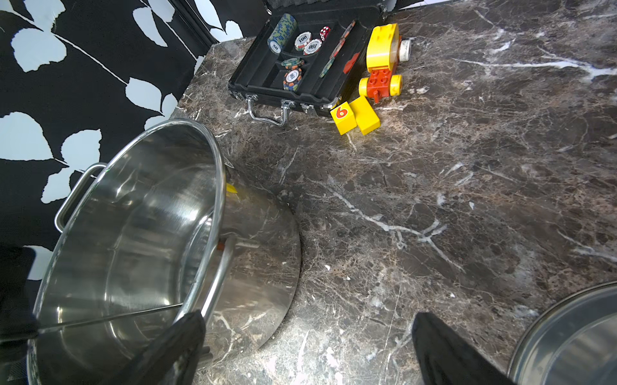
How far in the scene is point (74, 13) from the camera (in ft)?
1.560

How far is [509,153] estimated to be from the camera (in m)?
0.249

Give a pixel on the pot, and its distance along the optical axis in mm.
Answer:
(111, 316), 277 mm

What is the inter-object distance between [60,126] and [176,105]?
0.823 ft

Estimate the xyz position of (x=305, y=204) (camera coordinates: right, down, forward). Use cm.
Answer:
(0.0, 0.9, 33.5)

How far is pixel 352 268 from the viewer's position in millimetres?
274

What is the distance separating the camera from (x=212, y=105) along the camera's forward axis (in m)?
0.549

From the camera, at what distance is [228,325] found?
0.185 meters

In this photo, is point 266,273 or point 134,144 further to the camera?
point 134,144

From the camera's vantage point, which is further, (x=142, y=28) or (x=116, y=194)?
(x=142, y=28)

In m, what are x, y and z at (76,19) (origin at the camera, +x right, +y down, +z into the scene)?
(-0.506, -0.370, 0.479)

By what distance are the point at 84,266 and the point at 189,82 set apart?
0.611 metres

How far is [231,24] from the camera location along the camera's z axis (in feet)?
2.028

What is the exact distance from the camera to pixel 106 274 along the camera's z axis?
0.289m

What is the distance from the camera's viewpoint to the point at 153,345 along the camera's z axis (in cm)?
7.2

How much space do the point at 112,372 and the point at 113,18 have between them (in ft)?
2.309

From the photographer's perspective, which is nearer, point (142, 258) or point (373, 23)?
point (142, 258)

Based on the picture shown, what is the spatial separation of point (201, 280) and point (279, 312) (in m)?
0.150
